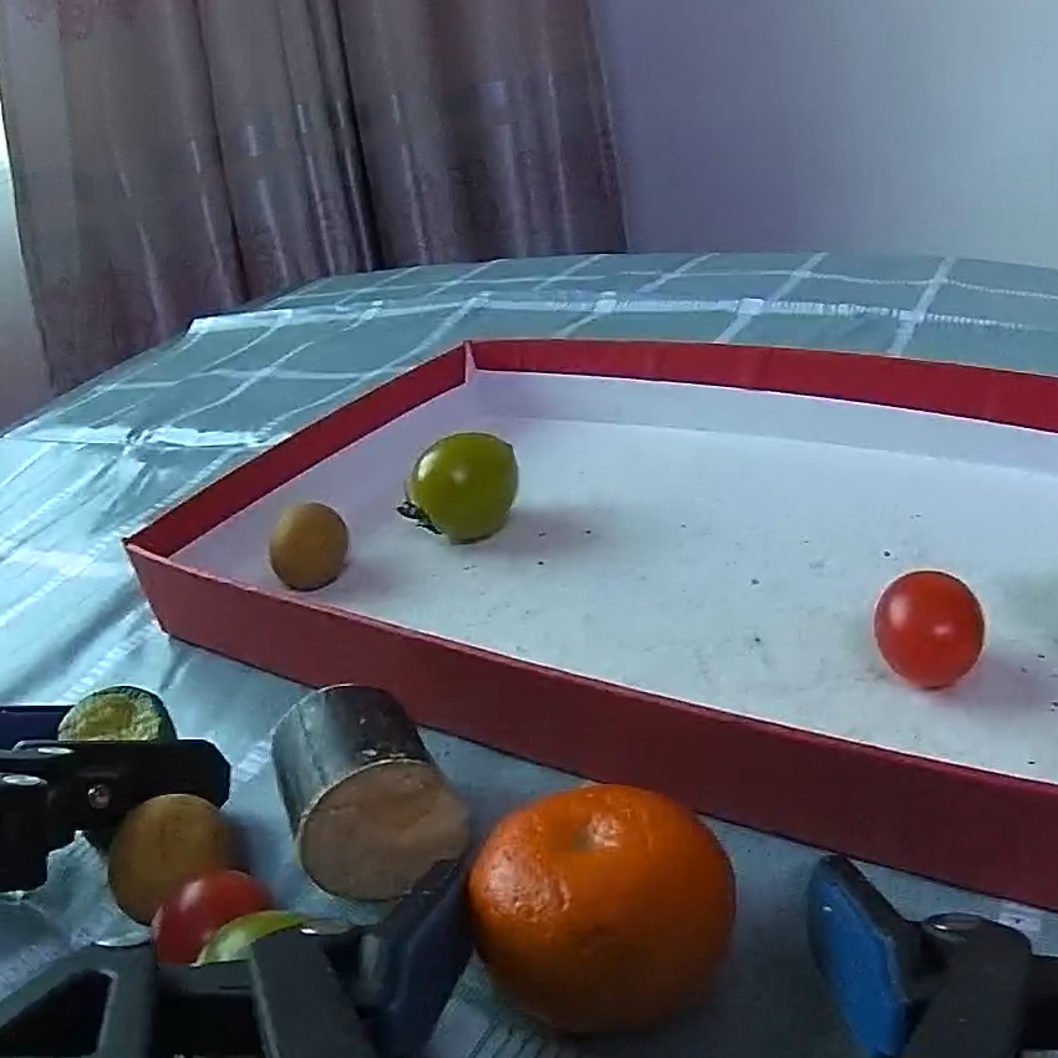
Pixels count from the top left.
**Question:** If the green tomato located at x=467, y=478 is ranked as less distant from the camera than the orange located at x=599, y=888, is that ranking correct or wrong?
**Answer:** Wrong

**Question:** If a tool sweeps the red cherry tomato located at x=931, y=619 rightward in the camera image, does the red cherry tomato located at x=931, y=619 get closer to the orange located at x=599, y=888?
**Answer:** No

**Question:** Scanning the photo from top to bottom, which of the orange located at x=599, y=888 or the red cherry tomato located at x=931, y=619 would you reach first?
**Answer:** The red cherry tomato

**Question:** To avoid crossing, the arm entering from the image's left edge should take which object, the orange located at x=599, y=888 or the red cherry tomato located at x=931, y=619?
**Answer:** The orange

**Question:** Suppose the image is mirrored top-to-bottom; is the orange located at x=599, y=888 then positioned higher in it than the green tomato located at x=467, y=478?
**Answer:** Yes

